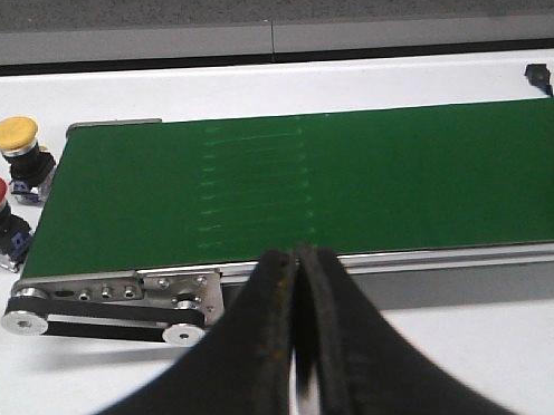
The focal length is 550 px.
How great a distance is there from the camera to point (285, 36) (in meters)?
0.613

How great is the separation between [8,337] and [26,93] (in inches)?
12.01

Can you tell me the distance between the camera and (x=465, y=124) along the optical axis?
1.465 feet

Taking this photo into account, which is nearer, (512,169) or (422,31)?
(512,169)

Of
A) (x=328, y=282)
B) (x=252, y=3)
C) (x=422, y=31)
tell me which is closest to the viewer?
(x=328, y=282)

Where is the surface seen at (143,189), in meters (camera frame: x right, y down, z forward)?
(-0.100, -0.014, 0.415)

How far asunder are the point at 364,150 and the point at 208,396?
14.93 inches

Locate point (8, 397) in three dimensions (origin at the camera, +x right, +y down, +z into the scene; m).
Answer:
(-0.179, 0.126, 0.387)

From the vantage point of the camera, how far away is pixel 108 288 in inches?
14.45

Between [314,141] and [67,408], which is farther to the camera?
[314,141]

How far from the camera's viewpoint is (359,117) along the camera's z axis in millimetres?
458

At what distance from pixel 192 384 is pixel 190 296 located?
0.312 m

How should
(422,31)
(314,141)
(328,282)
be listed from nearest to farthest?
1. (328,282)
2. (314,141)
3. (422,31)

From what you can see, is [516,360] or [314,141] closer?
[516,360]

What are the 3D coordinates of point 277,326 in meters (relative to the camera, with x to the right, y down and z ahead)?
(0.000, 0.018, 0.086)

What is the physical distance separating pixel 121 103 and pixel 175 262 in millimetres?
290

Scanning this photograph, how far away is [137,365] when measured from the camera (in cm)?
39.8

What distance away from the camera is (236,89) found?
0.605 m

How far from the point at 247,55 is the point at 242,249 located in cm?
33.4

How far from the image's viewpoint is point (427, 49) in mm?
633

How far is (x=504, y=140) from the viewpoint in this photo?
17.01 inches

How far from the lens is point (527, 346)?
1.289ft

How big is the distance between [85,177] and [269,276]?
35.3 centimetres
